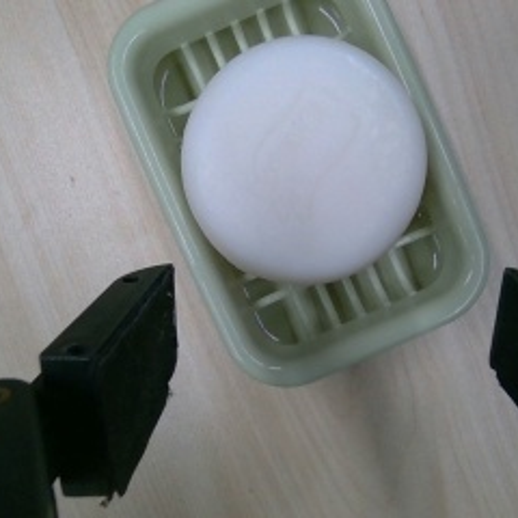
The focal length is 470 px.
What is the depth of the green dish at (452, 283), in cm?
13.9
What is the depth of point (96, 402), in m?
0.064
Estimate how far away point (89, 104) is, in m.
0.171
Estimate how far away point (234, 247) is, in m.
0.121
